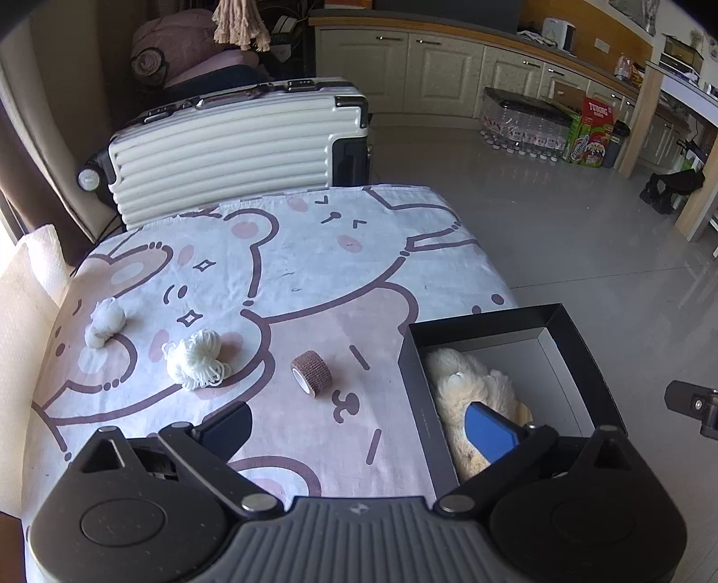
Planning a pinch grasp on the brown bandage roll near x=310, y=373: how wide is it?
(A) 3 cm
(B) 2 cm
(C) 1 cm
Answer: A
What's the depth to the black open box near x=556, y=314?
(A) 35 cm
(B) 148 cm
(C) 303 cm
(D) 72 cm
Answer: A
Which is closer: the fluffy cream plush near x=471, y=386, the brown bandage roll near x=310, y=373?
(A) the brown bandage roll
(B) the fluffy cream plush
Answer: B
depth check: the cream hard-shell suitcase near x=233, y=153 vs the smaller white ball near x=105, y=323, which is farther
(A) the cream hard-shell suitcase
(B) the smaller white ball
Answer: A
